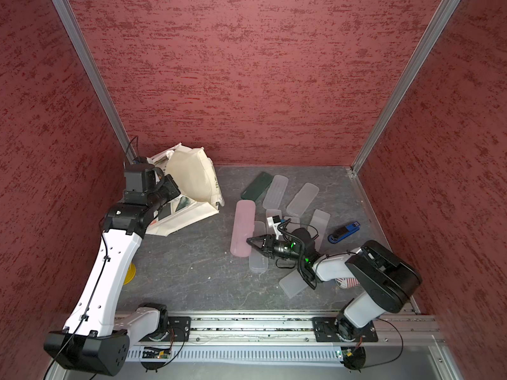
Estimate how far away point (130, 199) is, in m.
0.516
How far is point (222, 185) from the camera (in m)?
1.141
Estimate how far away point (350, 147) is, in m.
1.166
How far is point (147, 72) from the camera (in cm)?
87.7
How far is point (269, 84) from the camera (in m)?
0.908
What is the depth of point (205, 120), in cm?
103.6
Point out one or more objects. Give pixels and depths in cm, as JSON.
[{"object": "frosted translucent pencil case", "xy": [301, 202], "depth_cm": 108.4}, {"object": "blue black stapler", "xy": [352, 227], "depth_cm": 96.4}]
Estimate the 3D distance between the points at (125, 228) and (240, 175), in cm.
79.3
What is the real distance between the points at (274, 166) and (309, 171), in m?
0.184
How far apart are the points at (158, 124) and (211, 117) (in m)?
0.255
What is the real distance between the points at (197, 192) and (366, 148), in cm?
86.4
